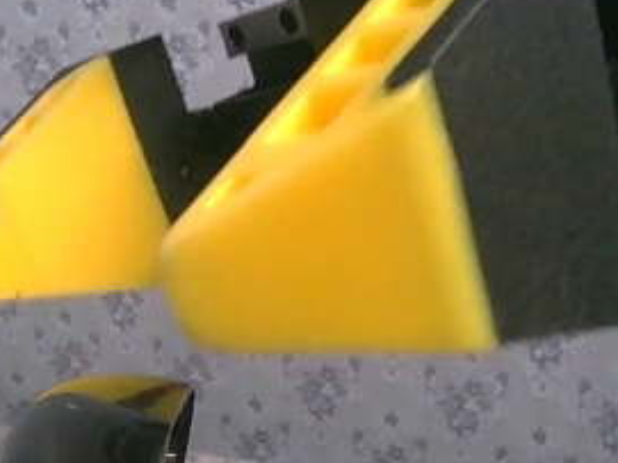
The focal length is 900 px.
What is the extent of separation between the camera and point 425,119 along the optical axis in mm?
104

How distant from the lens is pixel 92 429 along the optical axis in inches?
3.02

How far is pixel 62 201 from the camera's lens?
198 millimetres

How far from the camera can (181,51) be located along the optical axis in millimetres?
687

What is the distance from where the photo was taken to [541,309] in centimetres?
11.7

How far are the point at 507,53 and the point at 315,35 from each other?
81mm

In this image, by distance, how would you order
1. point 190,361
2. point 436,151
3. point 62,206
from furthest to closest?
1. point 190,361
2. point 62,206
3. point 436,151

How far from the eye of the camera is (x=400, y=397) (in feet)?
2.351

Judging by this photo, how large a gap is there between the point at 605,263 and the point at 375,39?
0.043 meters

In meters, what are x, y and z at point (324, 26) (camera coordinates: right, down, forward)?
(0.003, -0.040, 0.185)

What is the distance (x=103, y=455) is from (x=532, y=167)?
66 millimetres

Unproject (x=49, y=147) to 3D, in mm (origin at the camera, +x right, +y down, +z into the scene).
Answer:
(-57, -18, 196)

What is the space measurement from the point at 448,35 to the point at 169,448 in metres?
0.057

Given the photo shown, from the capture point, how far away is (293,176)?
4.17 inches

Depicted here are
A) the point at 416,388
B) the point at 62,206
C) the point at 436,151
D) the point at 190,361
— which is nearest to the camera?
the point at 436,151

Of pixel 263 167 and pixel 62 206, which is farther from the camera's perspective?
pixel 62 206

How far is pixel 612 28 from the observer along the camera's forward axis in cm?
14.1

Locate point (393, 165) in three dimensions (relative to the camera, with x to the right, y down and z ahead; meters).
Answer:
(0.009, -0.007, 0.104)

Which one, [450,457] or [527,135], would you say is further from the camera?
[450,457]

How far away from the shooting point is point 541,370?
2.238ft

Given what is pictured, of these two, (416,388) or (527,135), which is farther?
(416,388)

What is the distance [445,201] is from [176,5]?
1.986ft
